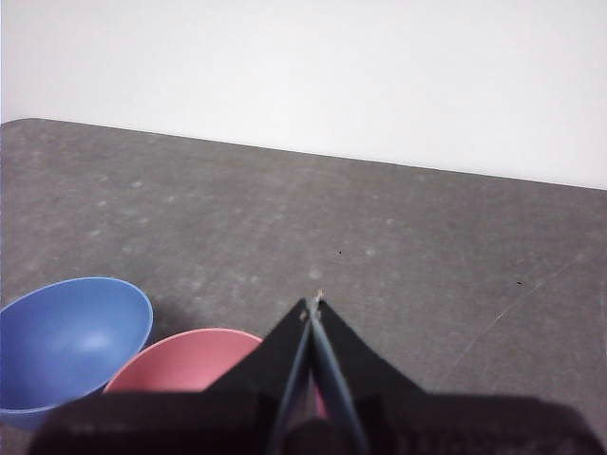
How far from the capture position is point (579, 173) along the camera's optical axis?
0.728 m

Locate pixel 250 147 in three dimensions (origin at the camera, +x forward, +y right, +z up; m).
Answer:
(0.847, -0.105, 0.158)

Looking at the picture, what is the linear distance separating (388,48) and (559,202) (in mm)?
374

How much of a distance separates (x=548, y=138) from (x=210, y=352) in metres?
0.646

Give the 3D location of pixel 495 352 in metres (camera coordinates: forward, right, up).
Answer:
(0.442, 0.199, -0.130)

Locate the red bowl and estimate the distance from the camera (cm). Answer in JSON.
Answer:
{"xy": [189, 364], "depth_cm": 37.4}

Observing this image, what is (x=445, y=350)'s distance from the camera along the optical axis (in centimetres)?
44.4

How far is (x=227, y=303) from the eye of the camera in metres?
0.499

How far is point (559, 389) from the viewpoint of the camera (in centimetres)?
40.6

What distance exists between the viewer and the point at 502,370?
1.392 feet

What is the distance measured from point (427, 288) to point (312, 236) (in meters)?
0.175

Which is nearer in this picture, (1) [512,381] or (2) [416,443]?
(2) [416,443]

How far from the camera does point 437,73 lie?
0.700m

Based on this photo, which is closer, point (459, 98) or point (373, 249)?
point (373, 249)

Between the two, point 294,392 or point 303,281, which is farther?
point 303,281

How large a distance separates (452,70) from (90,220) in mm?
605

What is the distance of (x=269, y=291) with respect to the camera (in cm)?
51.6

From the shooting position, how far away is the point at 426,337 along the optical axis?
0.458 metres
